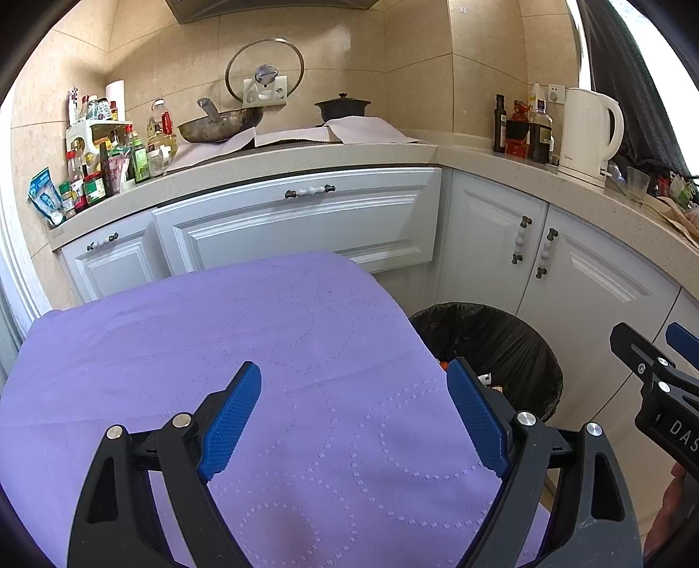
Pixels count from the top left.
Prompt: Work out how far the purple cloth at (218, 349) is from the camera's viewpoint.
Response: approximately 276 mm

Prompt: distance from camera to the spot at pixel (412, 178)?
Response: approximately 675 mm

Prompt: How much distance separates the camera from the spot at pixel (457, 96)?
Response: approximately 673 mm

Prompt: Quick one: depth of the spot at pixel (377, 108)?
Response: approximately 1054 mm

